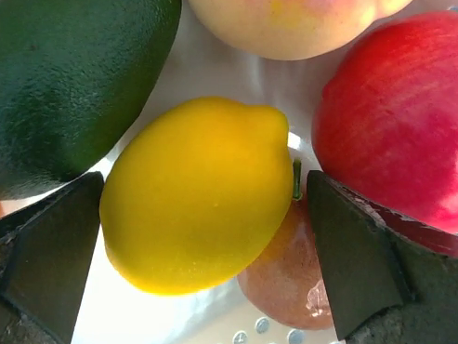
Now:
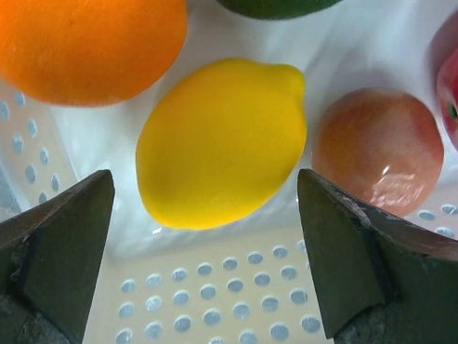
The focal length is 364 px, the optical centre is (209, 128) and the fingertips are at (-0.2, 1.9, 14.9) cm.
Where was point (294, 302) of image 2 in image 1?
out of view
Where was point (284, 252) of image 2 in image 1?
[242, 340]
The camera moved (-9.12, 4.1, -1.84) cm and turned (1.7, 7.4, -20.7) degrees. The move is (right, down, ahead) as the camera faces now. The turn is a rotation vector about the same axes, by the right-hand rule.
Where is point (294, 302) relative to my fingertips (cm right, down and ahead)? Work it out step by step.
Same point in image 1: out of view, so can't triangulate
Depth: about 17.8 cm
Right of the camera = (x - centre x) * depth / focal length = (294 - 209) * 17.8 / 364 = 4.2 cm
Down from the camera = (y - centre y) * depth / focal length = (302 - 128) * 17.8 / 364 = 8.5 cm
Offset = (right, down, depth) - fingertips = (4.2, 8.5, 17.8) - (-0.2, 1.9, 14.9) = (4.4, 6.6, 2.9) cm
Between the fingers? no
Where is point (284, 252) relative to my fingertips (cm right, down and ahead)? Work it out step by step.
Same point in image 1: (242, 340)
Lens distortion: small
With the camera's turn undone = (242, 340) rotated by (-1.7, -7.4, 20.7) degrees = (115, 346)
Shift in x = 115 - 284 = -169 px
Pixels from centre = 115 - 209 = -94 px
Depth = (focal length * move right - pixels from centre * move ahead) / shift = (364 * (-9.12) - (-94) * (-1.84)) / (-169) = (-3319.68 - 172.96) / (-169) = -3492.64 / (-169) = 20.7 cm
Right of the camera = (x - centre x) * depth / focal length = (284 - 209) * 20.7 / 364 = 4.3 cm
Down from the camera = (y - centre y) * depth / focal length = (252 - 128) * 20.7 / 364 = 7.1 cm
Offset = (right, down, depth) - fingertips = (4.3, 7.1, 20.7) - (-0.2, 1.9, 14.9) = (4.5, 5.2, 5.8) cm
Between the fingers? no
